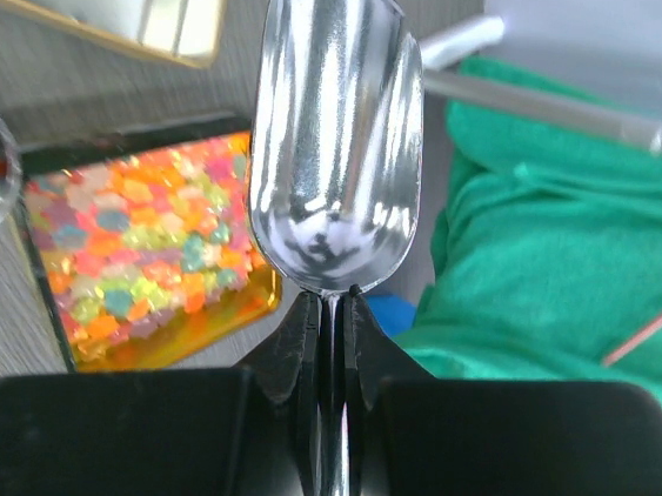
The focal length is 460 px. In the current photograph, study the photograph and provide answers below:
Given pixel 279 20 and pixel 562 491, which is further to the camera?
pixel 279 20

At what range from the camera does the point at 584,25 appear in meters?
0.48

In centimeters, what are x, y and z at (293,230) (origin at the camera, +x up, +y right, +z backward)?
(0.5, -1.1, -13.1)

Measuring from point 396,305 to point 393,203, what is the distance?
19.57 inches

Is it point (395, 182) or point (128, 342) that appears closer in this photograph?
point (395, 182)

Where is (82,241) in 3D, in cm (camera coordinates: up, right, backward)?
(0.4, -16.3, -30.4)

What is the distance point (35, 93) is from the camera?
0.877 feet

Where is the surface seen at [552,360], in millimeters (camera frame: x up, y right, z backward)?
(-87, 170, -349)

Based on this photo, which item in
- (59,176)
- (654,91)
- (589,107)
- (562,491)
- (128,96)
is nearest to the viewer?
(562,491)

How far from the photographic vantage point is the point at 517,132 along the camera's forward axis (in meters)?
0.43

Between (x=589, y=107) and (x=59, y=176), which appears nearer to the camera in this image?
(x=59, y=176)

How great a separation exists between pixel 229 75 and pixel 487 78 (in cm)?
24.5

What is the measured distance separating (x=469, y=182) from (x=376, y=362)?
15.93 inches

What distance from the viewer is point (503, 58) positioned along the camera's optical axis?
22.09 inches

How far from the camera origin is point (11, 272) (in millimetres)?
297

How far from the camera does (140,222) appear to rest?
0.33 metres

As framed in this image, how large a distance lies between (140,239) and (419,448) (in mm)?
327

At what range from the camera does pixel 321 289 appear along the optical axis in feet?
0.43

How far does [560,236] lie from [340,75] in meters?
0.34

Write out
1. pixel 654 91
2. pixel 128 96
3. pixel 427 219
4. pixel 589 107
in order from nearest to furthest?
pixel 128 96 < pixel 589 107 < pixel 654 91 < pixel 427 219

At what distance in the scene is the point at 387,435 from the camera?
47 millimetres

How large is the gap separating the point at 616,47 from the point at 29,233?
55.2 cm

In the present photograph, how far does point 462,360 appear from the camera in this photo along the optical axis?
0.36m
